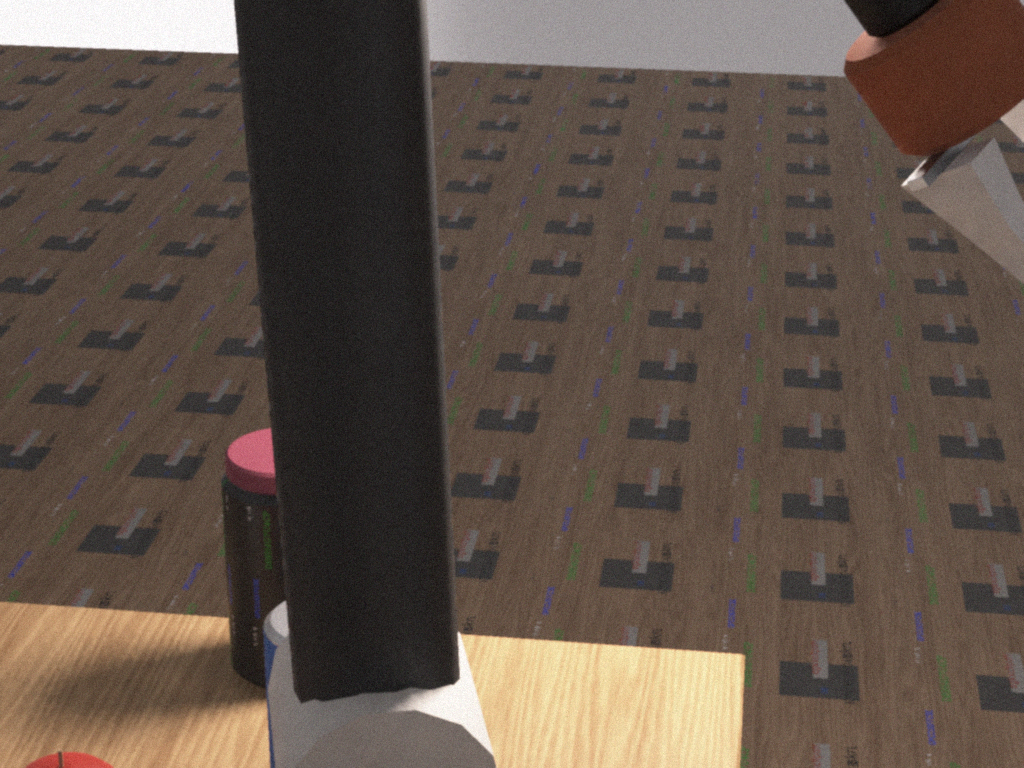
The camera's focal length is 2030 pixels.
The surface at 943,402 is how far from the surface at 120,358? approx. 1.45 meters
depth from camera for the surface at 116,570 approx. 2.90 meters
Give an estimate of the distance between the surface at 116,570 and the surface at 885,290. approx. 1.75 meters
